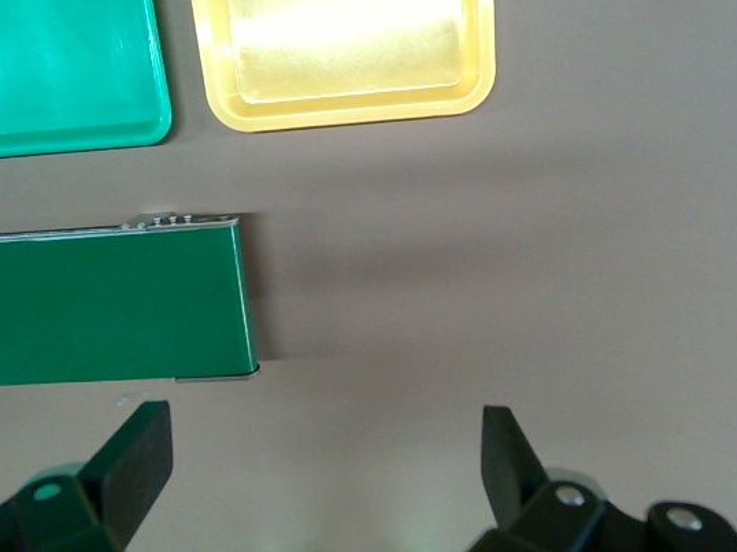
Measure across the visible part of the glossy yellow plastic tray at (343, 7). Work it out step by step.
Real span ≈ 26.5 cm
Edge pixels: (195, 13), (492, 5)
Span in the image = √((492 − 195)² + (13 − 5)²) = 297 px
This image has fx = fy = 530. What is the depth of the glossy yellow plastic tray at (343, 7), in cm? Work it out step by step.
Distance from the camera = focal length × real span / span in the image = 530 × 26.5 / 297 = 47.3 cm
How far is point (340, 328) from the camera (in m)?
0.58
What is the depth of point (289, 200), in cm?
54.0
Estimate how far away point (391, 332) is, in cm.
57.5
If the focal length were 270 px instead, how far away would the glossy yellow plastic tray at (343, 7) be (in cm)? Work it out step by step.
Distance from the camera = focal length × real span / span in the image = 270 × 26.5 / 297 = 24.1 cm
